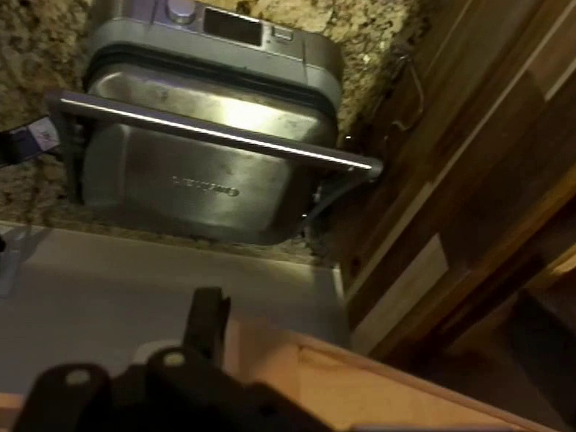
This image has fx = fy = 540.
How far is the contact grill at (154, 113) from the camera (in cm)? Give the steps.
True size ≈ 30.1 cm
Edge pixels: (49, 98), (337, 139)
Size in the image = √((337 - 49)² + (139 - 98)²) = 291 px
Distance from the camera = focal length · true size / size in the image = 540 · 30.1 / 291 = 55.9 cm
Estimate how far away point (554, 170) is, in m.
0.400
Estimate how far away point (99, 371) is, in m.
0.110
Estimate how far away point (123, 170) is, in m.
0.580
